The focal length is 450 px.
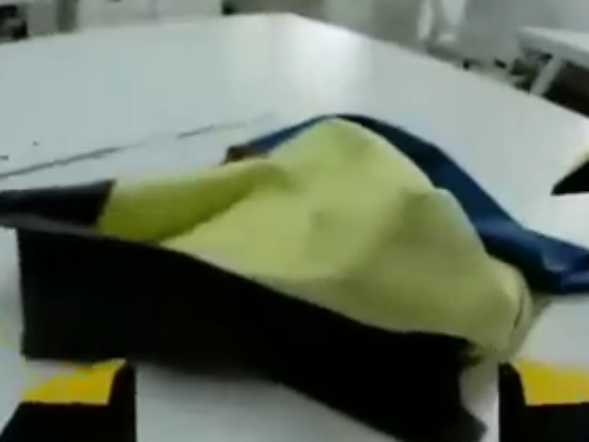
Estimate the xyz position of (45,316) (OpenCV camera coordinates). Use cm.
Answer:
(-11.4, 4.6, 17.9)

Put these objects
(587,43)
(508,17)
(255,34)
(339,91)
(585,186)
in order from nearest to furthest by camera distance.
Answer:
(585,186) → (339,91) → (255,34) → (587,43) → (508,17)

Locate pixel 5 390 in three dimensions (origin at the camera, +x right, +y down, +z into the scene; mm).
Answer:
(-126, 76, 155)

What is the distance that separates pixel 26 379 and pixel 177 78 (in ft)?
1.437

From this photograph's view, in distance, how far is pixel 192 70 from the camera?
1.825 ft

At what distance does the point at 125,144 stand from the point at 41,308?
0.212 m

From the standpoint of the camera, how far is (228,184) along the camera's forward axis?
9.46 inches

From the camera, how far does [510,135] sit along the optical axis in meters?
0.456

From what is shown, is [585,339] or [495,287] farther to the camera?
[585,339]

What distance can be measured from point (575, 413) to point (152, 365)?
16.2 centimetres

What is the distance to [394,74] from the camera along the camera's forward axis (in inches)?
24.43

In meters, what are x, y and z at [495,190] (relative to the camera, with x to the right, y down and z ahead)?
(0.166, -0.023, 0.342)

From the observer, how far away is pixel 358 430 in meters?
0.162

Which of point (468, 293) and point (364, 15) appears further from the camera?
point (364, 15)

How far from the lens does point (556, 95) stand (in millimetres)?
1972

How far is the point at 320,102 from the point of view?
19.34 inches

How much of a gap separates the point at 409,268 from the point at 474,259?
0.031 m

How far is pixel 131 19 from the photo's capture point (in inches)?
76.62

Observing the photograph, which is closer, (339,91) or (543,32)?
(339,91)

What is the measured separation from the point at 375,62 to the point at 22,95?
1.725ft

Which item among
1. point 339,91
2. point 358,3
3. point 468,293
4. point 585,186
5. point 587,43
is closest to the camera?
point 468,293

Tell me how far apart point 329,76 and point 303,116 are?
159 millimetres

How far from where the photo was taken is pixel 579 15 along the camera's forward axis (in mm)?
3222
